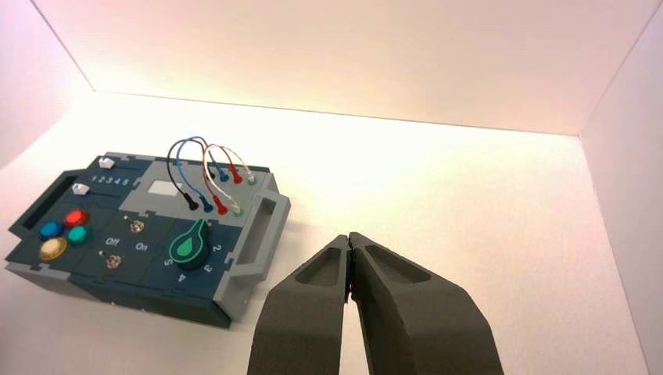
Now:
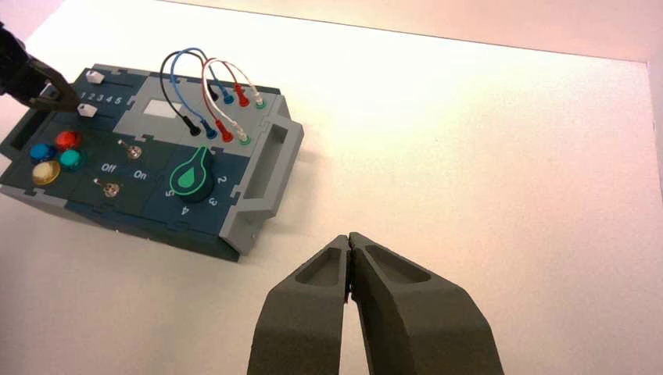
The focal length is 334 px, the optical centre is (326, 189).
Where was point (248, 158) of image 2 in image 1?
[240, 228]
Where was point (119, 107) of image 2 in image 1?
[125, 188]
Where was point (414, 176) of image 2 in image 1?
[392, 240]
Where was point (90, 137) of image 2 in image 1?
[97, 214]
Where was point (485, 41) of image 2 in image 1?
[446, 123]
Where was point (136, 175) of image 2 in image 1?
[137, 247]
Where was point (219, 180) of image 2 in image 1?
[214, 249]
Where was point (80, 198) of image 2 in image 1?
[83, 270]
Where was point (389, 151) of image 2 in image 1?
[369, 219]
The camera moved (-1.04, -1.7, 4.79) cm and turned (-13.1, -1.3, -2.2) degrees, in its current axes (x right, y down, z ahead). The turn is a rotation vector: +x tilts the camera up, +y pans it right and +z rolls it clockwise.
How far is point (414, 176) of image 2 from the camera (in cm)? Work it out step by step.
In image 1: (392, 240)
Lens distortion: small
Corrected for the turn = (392, 240) rotated by (13.1, 1.3, 2.2) degrees = (399, 166)
Shift in x = 399 - 414 = -15 px
Pixels from centre = 399 - 326 = 73 px
Depth = (focal length · move right - pixels from centre · move ahead) / shift = (334 · (-1.04) - 73 · 4.79) / (-15) = (-347.36 - 349.67) / (-15) = -697.03 / (-15) = 46.5 cm
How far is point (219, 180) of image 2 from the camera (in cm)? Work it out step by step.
In image 1: (214, 249)
Lens distortion: small
Corrected for the turn = (214, 249) rotated by (13.1, 1.3, 2.2) degrees = (223, 168)
Shift in y = 168 - 180 = -12 px
Pixels from centre = 168 - 189 = -21 px
Depth = (focal length · move down - pixels from centre · move ahead) / shift = (334 · (-1.7) - (-21) · 4.79) / (-12) = (-567.8 - (-100.59)) / (-12) = -467.21 / (-12) = 38.9 cm
